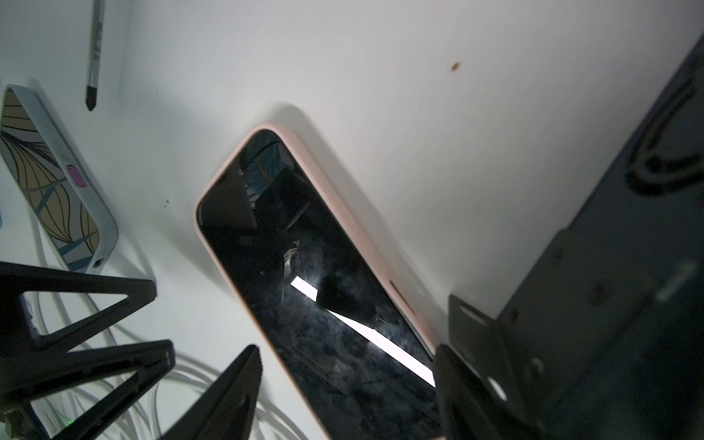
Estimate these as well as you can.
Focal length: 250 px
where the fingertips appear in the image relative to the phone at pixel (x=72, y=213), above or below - below
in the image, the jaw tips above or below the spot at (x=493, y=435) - above
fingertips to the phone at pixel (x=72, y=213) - 0.23 m
